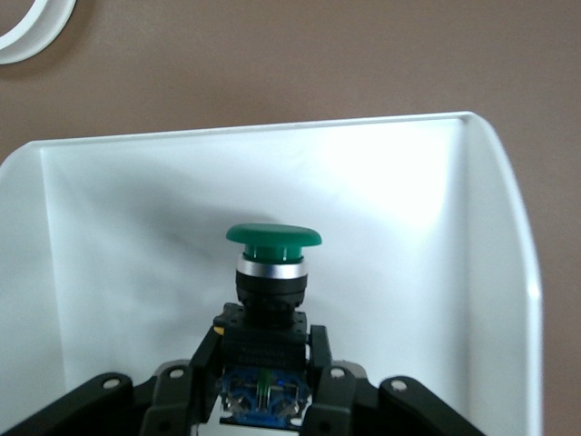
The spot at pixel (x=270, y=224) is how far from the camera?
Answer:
About 16.2 cm.
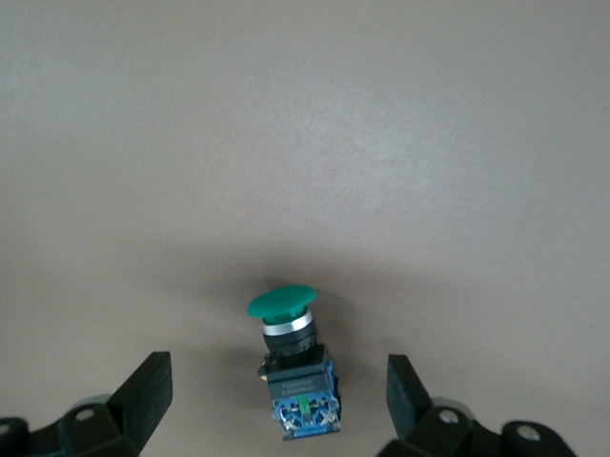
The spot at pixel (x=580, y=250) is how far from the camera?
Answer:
About 20.8 cm.
